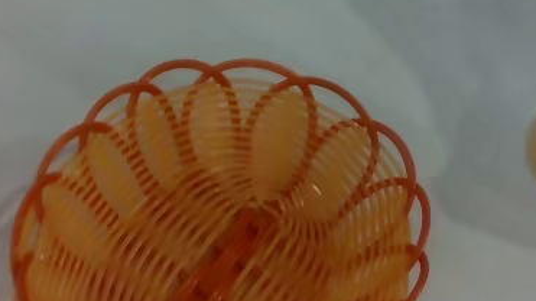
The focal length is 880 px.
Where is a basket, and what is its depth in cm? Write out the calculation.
Position in the image: (218, 255)
Edges: (12, 258), (425, 258)
Size in the image = 425 − 12 = 413 px
Actual size ≈ 14.9 cm
Depth = focal length × actual size ÷ size in the image = 880 × 14.9 ÷ 413 = 31.7 cm
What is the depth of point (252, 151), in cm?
36.9
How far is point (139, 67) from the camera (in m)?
0.410
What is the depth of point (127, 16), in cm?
43.0
